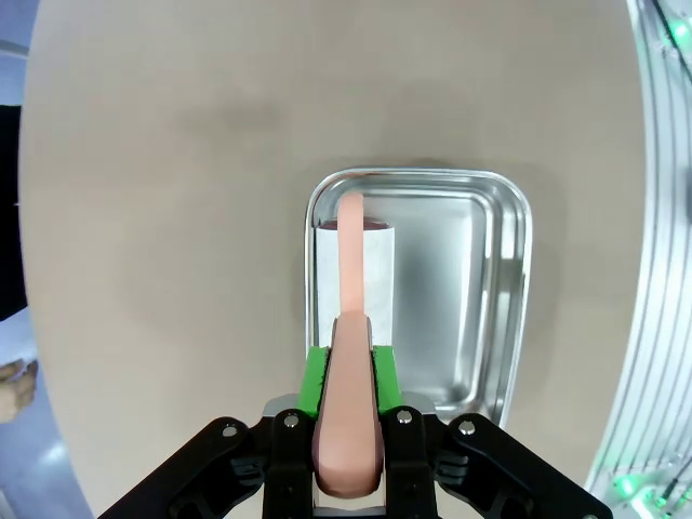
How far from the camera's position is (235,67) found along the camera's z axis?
266 millimetres

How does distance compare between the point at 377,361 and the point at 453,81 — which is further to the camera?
the point at 453,81

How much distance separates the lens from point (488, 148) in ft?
0.82

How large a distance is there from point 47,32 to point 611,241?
1.904ft

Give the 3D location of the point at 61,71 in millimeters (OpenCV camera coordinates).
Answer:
(-288, -197, 290)

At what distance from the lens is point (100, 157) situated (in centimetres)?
29.6

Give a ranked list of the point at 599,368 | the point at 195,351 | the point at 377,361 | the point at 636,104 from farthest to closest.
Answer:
the point at 195,351
the point at 599,368
the point at 636,104
the point at 377,361

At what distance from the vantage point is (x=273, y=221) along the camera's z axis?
11.07 inches

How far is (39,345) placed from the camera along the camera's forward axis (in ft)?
1.15

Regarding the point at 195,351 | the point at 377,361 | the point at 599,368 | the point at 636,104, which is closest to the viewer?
the point at 377,361

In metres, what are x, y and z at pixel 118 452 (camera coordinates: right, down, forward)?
(-0.253, 0.209, 0.354)

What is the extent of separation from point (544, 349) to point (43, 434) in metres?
2.42

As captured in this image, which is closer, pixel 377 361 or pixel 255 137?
pixel 377 361

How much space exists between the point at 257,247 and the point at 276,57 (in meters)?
0.14

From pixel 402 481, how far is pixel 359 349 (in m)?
0.06

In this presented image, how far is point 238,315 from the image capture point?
29.8 cm

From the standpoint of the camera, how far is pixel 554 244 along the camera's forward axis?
253 mm

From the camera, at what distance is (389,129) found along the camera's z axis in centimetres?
25.8

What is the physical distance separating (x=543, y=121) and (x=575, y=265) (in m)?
0.11

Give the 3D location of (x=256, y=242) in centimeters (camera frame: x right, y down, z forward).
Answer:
(-6.5, -1.7, 28.6)

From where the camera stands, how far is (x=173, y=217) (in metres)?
0.29

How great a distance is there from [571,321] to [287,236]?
22.2 centimetres

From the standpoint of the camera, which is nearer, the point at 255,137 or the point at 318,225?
the point at 318,225
